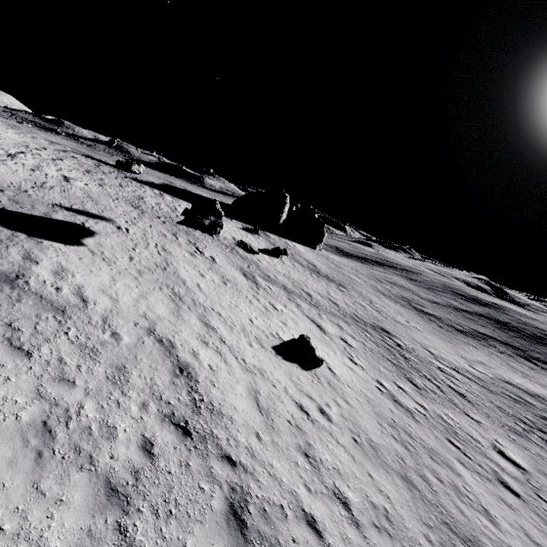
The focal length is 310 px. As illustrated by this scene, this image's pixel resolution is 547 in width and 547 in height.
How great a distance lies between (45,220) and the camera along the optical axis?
14437 mm

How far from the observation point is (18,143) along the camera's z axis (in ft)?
78.9

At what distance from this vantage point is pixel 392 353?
23.4m

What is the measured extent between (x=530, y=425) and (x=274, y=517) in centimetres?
2293

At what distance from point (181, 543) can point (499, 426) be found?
20.8 m

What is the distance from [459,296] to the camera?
70587 millimetres

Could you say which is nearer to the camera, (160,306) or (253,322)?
(160,306)

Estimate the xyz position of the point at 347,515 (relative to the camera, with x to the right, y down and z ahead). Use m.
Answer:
(1.88, 6.16, 8.00)

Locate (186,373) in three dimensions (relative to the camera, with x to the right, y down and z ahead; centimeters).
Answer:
(-271, 312, 978)

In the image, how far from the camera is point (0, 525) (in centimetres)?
464

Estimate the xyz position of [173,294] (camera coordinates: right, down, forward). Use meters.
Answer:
(-4.52, 0.96, 14.20)

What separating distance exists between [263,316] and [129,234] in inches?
359

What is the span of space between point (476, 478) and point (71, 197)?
2490 cm

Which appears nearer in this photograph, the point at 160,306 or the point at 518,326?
the point at 160,306

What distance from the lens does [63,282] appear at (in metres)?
10.7

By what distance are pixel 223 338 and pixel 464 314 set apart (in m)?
55.2

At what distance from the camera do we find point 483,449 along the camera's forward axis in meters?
15.2

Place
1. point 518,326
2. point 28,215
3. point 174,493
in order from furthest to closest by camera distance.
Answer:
point 518,326 > point 28,215 > point 174,493

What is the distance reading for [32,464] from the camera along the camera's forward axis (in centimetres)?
552

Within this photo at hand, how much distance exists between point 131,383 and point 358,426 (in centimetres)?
854

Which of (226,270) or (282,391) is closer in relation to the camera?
(282,391)

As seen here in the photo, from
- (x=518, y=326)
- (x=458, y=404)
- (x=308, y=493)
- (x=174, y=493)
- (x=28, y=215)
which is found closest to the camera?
(x=174, y=493)

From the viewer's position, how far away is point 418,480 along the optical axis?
35.5ft
